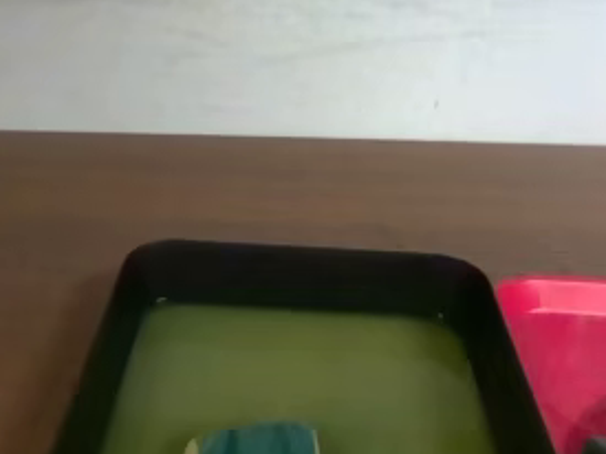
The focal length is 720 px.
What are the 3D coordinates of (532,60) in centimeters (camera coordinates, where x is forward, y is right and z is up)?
(60.7, 18.4, 13.6)

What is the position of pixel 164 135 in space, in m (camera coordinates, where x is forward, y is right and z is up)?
(0.620, -0.123, 0.080)

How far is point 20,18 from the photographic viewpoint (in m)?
0.570

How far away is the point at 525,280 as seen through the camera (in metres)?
0.418

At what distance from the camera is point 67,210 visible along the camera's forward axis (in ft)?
1.607

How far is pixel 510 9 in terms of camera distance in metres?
0.585

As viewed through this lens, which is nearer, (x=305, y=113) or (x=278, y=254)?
(x=278, y=254)

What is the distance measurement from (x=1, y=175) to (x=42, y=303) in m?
0.183

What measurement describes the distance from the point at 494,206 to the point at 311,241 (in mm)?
147

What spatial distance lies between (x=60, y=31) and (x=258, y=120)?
18.3 cm

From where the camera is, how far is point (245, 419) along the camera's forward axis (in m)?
0.325

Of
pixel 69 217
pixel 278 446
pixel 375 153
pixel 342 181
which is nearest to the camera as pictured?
pixel 278 446

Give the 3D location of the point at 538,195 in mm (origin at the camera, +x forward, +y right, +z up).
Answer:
(553, 173, 24)

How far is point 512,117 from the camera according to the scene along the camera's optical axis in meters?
0.631

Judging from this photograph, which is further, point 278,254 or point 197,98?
point 197,98

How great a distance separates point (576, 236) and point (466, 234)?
74mm

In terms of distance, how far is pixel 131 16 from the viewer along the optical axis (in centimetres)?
57.4

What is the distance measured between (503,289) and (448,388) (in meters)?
0.084

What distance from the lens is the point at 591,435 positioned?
1.111 ft

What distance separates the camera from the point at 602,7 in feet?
1.927

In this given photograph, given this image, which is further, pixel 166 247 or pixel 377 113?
pixel 377 113

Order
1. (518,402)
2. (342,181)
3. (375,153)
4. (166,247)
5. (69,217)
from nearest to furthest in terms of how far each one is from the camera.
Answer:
(518,402)
(166,247)
(69,217)
(342,181)
(375,153)

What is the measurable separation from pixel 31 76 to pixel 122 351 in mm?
352
